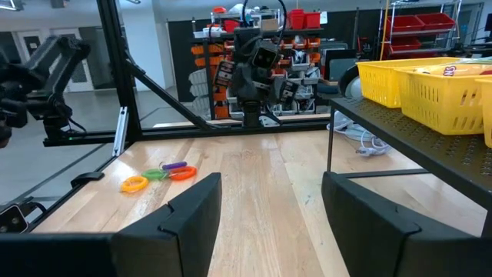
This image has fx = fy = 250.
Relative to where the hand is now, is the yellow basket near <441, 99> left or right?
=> right
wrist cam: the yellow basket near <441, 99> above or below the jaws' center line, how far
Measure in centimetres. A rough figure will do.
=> up: 1
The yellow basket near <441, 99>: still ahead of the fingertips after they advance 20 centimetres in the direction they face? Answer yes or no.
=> no
